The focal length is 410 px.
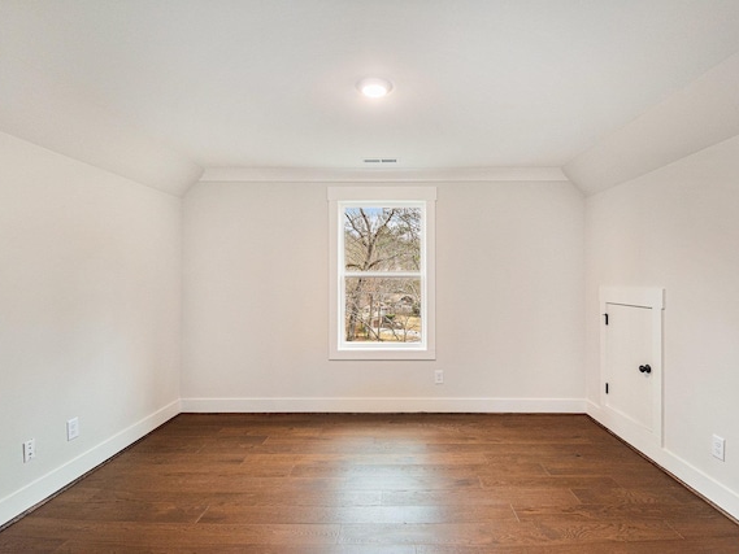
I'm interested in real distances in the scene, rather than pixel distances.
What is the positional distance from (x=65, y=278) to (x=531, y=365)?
375cm

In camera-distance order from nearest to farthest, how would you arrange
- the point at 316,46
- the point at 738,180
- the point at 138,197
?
1. the point at 316,46
2. the point at 738,180
3. the point at 138,197

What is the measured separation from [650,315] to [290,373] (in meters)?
3.01

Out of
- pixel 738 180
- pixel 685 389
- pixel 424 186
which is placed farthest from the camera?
pixel 424 186

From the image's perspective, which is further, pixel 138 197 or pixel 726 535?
pixel 138 197

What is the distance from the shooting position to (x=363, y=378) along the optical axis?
3.93 metres

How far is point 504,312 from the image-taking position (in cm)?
387

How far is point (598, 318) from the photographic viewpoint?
3.64 metres

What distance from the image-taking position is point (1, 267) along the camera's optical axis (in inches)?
86.0

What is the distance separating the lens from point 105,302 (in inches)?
117

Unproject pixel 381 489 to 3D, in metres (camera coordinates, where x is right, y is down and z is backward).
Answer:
(0.07, 1.29, -2.50)

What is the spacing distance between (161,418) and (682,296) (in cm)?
409

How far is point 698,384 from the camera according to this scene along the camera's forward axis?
8.06 ft

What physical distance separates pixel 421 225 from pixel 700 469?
2729 mm

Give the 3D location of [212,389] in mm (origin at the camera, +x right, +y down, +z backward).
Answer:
(-1492, 1077, -3942)

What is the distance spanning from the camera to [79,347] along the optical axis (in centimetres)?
272

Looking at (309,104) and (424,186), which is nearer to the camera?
(309,104)

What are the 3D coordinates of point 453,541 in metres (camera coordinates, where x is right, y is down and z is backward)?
(0.41, 1.30, -2.01)

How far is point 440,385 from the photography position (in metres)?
3.90

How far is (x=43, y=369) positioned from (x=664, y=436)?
13.0 feet

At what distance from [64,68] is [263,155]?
1581mm

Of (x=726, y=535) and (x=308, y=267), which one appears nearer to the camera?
(x=726, y=535)

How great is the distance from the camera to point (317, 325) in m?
3.94
